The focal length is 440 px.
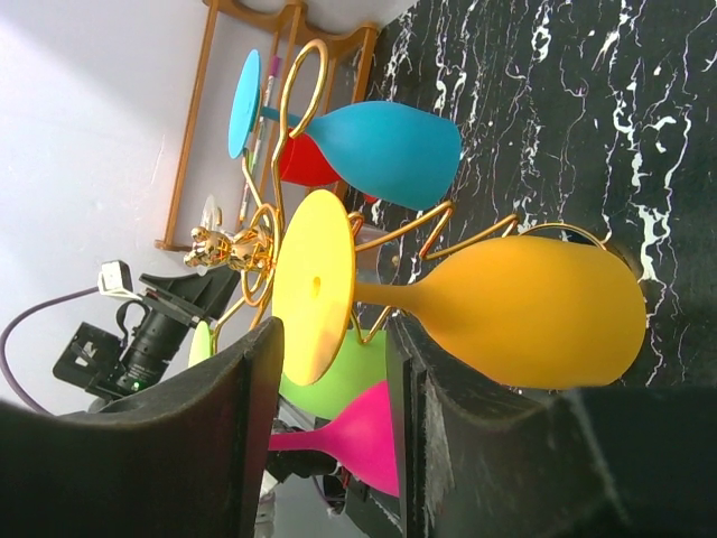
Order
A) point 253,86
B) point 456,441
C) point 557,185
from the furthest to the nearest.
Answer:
point 557,185 > point 253,86 > point 456,441

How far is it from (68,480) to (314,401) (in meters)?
0.324

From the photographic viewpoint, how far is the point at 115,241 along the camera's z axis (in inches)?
32.32

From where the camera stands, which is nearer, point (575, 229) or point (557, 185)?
point (575, 229)

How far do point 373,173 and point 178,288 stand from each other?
0.342m

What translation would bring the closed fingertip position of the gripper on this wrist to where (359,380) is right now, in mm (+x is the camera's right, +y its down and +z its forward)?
(8, 69, 205)

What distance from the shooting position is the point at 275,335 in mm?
144

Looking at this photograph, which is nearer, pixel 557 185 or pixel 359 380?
pixel 359 380

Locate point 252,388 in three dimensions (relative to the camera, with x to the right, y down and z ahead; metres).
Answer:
(-0.026, 0.028, 0.108)

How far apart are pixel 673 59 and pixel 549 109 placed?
4.62 inches

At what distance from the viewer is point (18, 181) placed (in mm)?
742

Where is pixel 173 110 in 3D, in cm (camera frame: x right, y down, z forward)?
(-36.1, -31.6, 84.9)

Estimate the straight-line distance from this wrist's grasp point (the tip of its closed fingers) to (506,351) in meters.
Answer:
0.088

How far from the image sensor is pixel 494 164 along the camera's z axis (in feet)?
1.695

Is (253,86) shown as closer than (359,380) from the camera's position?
Yes

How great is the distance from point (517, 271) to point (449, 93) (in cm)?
48.4

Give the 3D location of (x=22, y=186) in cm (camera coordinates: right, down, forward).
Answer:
(-57.6, -14.8, 74.5)

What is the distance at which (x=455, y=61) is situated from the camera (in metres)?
0.607

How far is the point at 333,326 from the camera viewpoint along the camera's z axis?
0.149 metres

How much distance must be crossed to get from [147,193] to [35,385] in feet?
1.304

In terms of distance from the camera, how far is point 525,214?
1.534 ft

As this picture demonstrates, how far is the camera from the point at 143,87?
0.822 meters

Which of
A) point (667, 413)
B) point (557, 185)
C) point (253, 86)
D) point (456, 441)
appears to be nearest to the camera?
point (667, 413)

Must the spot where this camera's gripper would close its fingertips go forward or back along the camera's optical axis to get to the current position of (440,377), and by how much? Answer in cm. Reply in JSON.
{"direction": "back", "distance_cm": 6.1}

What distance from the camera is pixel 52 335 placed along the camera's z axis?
2.571ft

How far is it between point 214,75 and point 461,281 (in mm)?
855

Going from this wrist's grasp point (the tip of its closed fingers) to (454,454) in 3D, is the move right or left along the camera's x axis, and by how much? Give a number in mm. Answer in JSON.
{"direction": "right", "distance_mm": 23}
